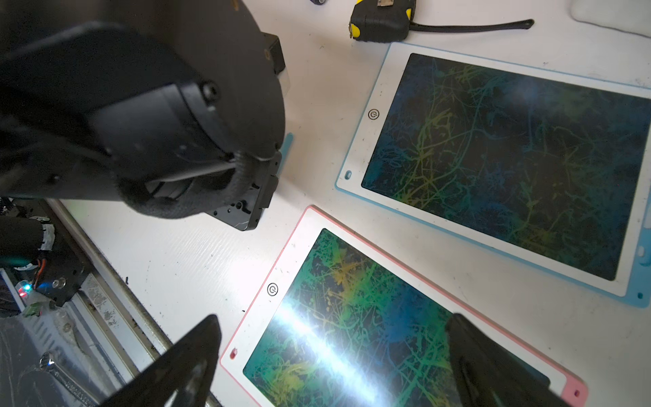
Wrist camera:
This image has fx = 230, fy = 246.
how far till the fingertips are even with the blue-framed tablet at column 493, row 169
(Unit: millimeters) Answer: Around 157 millimetres to go.
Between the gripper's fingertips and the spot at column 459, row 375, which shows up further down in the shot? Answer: In the shot, the spot at column 459, row 375 appears further down.
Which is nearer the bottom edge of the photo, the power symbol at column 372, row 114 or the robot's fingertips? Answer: The robot's fingertips are nearer the bottom of the photo than the power symbol at column 372, row 114.
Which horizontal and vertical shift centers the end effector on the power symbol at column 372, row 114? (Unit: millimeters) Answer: 51 millimetres right and 53 millimetres up should do it.
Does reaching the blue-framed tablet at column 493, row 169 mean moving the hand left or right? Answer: Pretty sure it's right.
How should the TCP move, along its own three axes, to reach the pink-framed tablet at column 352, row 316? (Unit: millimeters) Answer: In the end effector's own frame, reaching the pink-framed tablet at column 352, row 316 takes a move of 23 millimetres right, 110 millimetres down and 93 millimetres forward.
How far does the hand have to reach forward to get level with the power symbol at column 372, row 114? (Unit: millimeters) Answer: Roughly 220 millimetres.
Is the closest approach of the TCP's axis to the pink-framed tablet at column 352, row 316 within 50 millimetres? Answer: no
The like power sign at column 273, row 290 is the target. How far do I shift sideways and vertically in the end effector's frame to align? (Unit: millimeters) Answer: In the end effector's frame, pointing the fingers straight at the like power sign at column 273, row 290 calls for a shift of 61 millimetres left and 105 millimetres down.
